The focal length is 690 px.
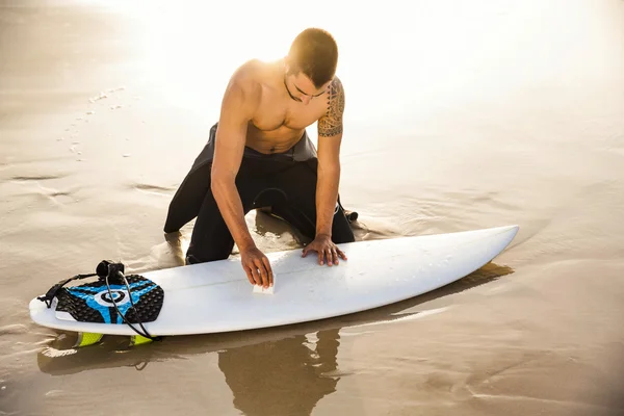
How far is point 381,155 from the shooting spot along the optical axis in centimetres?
474

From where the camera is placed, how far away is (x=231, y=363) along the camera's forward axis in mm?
2631

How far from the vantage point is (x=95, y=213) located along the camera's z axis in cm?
392

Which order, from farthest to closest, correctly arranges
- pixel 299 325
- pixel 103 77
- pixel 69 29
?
pixel 69 29 > pixel 103 77 > pixel 299 325

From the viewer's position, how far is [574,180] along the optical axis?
4.23 meters

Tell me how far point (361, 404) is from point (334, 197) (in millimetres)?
1131

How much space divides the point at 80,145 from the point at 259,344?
106 inches

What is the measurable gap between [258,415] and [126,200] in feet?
6.91

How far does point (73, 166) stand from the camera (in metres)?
4.47

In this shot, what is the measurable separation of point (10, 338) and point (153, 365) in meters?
0.63

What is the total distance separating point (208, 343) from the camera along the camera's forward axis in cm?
275

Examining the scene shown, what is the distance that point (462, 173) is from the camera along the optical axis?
14.5 feet

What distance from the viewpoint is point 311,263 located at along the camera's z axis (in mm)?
3141

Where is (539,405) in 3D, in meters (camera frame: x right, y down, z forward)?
(0.77, 0.67, 2.36)

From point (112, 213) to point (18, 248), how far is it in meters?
0.57

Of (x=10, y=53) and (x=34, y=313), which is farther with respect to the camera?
(x=10, y=53)

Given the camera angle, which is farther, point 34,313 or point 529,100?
point 529,100

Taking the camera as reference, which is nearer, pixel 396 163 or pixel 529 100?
pixel 396 163

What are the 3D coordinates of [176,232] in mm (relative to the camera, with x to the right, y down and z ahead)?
(-728, 131, 3723)

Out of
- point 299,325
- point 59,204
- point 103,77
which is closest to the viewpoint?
point 299,325

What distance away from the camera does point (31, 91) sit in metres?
5.83

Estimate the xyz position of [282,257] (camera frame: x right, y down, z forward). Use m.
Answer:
(-0.14, 0.23, 3.20)

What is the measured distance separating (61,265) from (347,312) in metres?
1.45
